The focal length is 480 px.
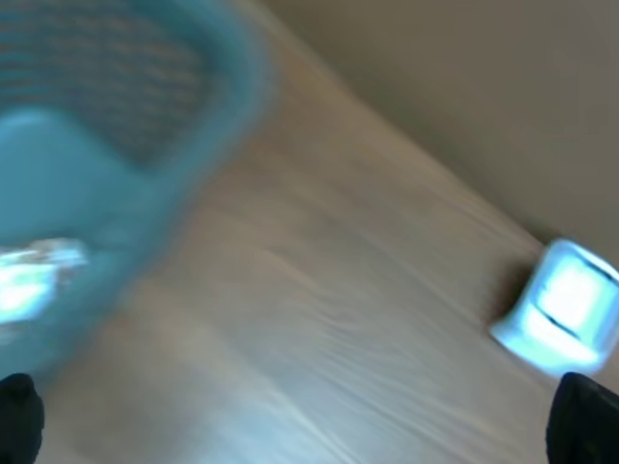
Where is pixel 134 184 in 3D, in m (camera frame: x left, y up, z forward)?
(0.188, 0.051, 0.503)

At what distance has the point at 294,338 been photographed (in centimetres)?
52.9

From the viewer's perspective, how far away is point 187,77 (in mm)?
349

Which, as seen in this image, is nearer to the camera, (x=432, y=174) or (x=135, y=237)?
(x=135, y=237)

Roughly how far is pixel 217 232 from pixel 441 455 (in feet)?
1.136

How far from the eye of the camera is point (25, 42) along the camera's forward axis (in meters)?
0.423

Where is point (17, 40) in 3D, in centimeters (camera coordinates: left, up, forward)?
(27.1, 17.8, 42.2)

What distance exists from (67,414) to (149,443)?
8.3cm

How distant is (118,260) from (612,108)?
50.6 centimetres

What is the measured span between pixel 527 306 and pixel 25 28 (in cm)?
58.0

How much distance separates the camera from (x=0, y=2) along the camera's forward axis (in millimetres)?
388

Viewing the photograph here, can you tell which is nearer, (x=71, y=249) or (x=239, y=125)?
(x=239, y=125)

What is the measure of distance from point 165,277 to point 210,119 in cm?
28.1

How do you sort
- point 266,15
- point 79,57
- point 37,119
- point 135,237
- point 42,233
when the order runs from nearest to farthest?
point 135,237 < point 79,57 < point 42,233 < point 37,119 < point 266,15

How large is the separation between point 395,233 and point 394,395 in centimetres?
19.4

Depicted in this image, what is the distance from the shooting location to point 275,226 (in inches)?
22.54

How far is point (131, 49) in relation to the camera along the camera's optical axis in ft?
1.186

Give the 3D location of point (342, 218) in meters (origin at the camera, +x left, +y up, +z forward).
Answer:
(-0.039, 0.016, 0.603)

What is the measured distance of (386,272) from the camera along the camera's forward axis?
0.593 metres

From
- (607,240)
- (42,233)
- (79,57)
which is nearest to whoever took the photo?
(79,57)

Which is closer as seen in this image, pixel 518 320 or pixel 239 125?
pixel 239 125

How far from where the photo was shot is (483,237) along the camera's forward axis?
0.650 m

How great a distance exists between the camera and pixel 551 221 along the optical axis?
65.3 centimetres
